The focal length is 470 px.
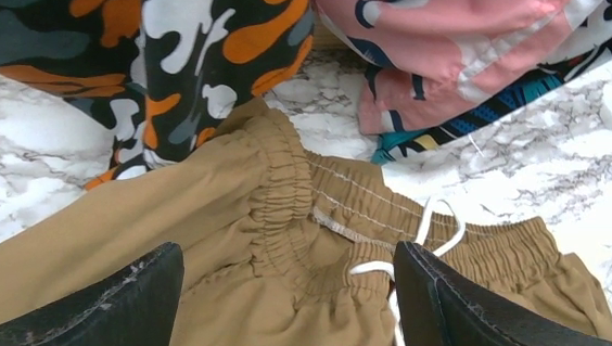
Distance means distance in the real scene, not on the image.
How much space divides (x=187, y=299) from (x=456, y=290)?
19.0 cm

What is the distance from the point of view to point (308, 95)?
1.313 ft

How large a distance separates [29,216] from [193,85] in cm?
20.9

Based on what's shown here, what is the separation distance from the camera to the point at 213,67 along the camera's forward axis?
0.21 m

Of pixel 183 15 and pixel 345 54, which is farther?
pixel 345 54

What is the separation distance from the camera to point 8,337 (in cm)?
7.4

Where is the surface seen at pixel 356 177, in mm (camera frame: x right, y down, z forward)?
(38, 3, 354)

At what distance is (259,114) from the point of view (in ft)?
1.02

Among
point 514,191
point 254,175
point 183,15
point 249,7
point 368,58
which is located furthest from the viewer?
point 514,191

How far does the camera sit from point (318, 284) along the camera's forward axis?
0.963 feet

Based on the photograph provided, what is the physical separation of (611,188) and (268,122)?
12.81 inches

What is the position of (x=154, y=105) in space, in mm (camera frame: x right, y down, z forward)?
(-59, -26, 186)

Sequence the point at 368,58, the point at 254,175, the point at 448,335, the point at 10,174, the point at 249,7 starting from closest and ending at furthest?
the point at 448,335
the point at 249,7
the point at 254,175
the point at 368,58
the point at 10,174

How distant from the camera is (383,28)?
0.28 meters

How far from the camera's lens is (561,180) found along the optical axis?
41.1 cm

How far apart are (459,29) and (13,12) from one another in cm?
19.9

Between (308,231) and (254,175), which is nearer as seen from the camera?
(254,175)

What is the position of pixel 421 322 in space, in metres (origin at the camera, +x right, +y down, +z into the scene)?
(0.028, 0.037, 0.113)

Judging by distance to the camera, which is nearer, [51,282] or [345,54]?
[51,282]

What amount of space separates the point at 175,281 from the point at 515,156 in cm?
35.8

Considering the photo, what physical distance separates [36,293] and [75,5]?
0.12 meters

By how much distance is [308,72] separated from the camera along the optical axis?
1.342ft

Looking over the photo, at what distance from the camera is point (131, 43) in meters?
0.23
